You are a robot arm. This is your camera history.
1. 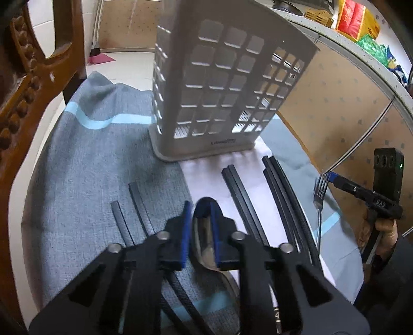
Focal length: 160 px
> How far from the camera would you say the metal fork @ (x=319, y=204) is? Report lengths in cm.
16.3
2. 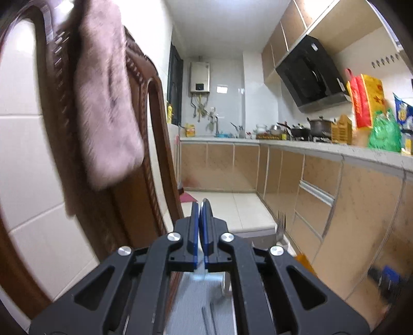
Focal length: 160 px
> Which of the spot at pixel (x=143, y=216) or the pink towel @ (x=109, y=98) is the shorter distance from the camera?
pink towel @ (x=109, y=98)
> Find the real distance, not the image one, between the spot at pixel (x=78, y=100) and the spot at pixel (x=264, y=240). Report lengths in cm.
42.0
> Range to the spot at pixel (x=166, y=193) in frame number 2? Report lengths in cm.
37.8
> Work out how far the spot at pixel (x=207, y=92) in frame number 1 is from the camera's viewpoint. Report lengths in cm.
10.8
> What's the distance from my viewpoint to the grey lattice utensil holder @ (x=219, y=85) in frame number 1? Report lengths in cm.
10.6
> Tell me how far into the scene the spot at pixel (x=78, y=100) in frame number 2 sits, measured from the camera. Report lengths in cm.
10.9
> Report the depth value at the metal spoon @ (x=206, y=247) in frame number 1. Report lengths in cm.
10.0
